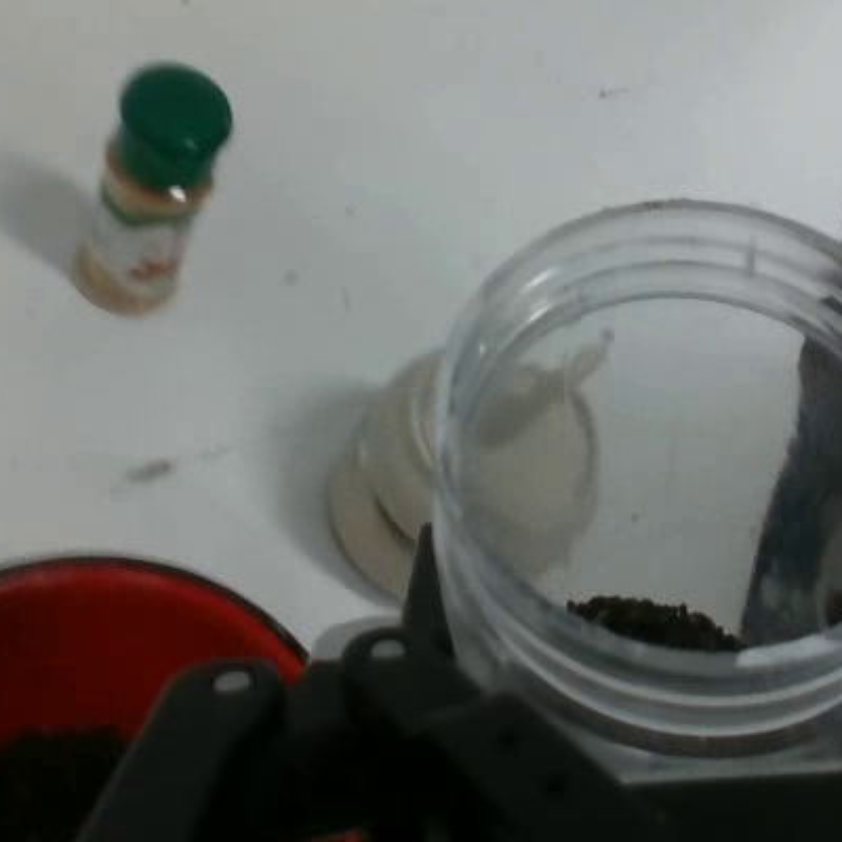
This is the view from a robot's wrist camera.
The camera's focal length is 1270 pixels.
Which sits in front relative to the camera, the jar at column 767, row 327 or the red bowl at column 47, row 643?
The jar is closer.

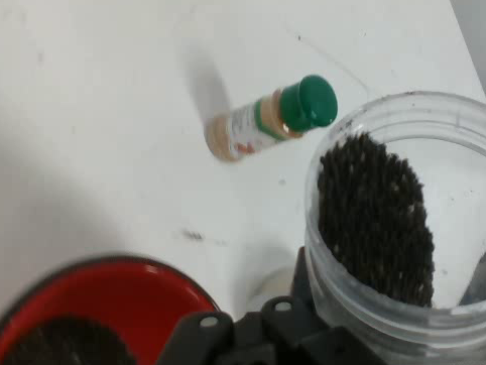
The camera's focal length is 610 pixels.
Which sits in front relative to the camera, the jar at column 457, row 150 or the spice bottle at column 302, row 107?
The jar is closer.

